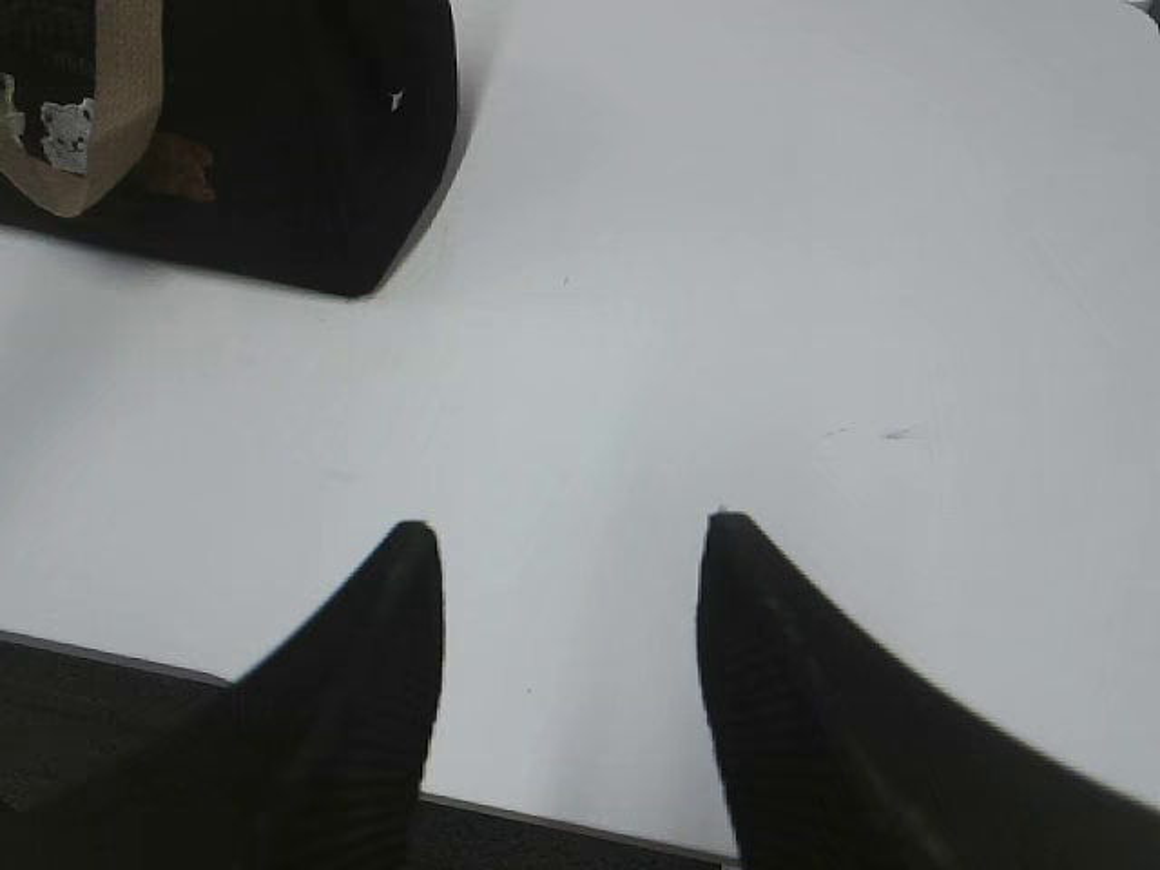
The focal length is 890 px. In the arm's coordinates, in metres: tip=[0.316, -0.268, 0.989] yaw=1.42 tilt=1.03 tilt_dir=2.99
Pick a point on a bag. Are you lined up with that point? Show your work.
Bag: at (274, 147)
Spot straight below the gripper: (561, 840)
Error right in the picture ≈ -0.119 m
Error up in the picture ≈ 0.251 m
Picture right, in the arm's axes = (cos(yaw), sin(yaw)) = (cos(1.42), sin(1.42)) = (0.150, 0.989)
Picture up, in the arm's axes = (-sin(yaw), cos(yaw)) = (-0.989, 0.150)
Move = error right * picture right + error up * picture up = -0.119 * (0.150, 0.989) + 0.251 * (-0.989, 0.150) = (-0.266, -0.080) m
Goal = tip + move = (0.316, -0.268) + (-0.266, -0.080) = (0.050, -0.348) m
Distance to move = sqrt((-0.266)^2 + (-0.080)^2) = 0.278 m
Lined up (within 0.02 m)? 0.278 >= 0.02, so no
